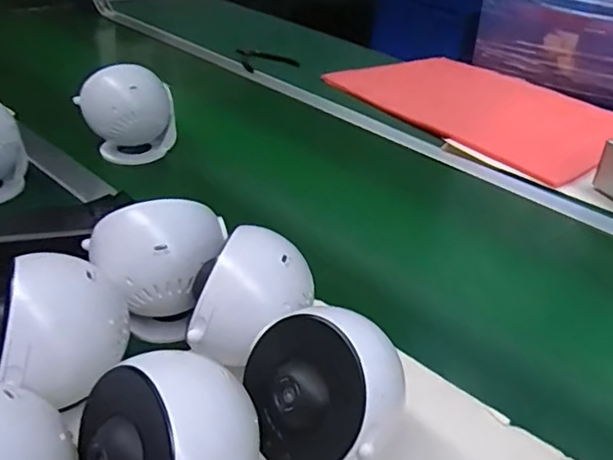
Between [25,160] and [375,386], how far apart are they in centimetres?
57.3

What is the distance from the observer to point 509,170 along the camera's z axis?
31.60 inches

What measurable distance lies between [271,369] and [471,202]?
924 millimetres

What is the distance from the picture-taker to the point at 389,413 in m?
0.346

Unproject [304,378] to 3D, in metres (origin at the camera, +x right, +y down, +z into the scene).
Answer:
(0.000, 0.093, 0.344)

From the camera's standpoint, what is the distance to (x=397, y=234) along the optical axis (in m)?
1.267

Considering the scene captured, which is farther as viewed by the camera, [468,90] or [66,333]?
[468,90]

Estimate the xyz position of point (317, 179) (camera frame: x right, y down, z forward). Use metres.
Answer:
(0.022, -0.093, 1.008)

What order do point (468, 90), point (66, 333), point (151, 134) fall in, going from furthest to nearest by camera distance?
point (468, 90)
point (151, 134)
point (66, 333)

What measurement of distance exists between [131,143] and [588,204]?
2.147ft

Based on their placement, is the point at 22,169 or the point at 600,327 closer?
the point at 22,169

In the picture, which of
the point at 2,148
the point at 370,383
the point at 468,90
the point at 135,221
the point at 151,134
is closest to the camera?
the point at 370,383

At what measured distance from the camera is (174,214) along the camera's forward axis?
1.558ft

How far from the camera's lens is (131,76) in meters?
0.734

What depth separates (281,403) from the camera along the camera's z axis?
1.125 feet

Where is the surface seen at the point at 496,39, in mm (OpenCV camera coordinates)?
(423, -423, 1157)

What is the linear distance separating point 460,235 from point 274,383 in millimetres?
966

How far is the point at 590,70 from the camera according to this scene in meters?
1.044

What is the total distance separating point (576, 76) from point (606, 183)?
438 millimetres

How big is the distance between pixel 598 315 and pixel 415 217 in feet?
1.498

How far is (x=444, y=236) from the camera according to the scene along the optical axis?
4.077 feet

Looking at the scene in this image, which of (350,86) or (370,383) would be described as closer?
(370,383)

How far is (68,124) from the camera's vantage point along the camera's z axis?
1441mm
